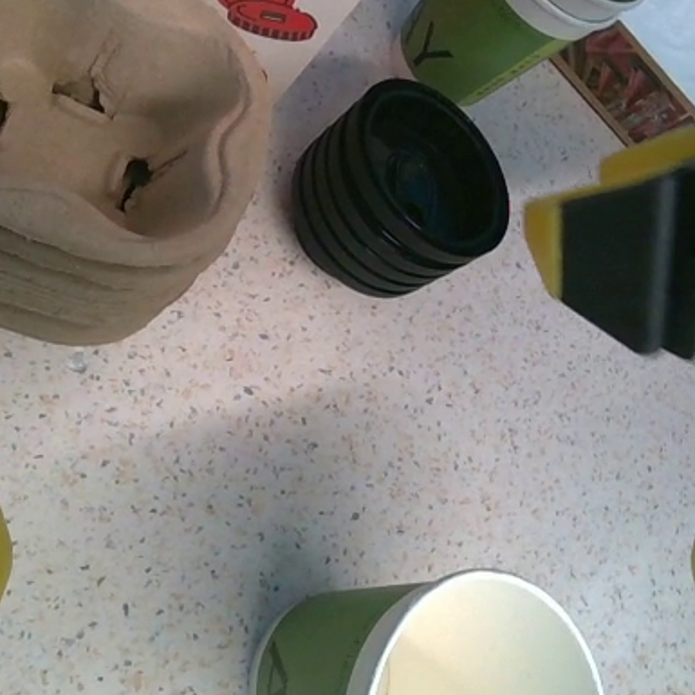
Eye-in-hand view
Compute the left/right, up/down and forward/back components of the move to the cup at (477, 638), in the hand frame. In meters, please. Just the number. Use signs: + is left and up and forward. -> -0.045, -0.150, +0.091
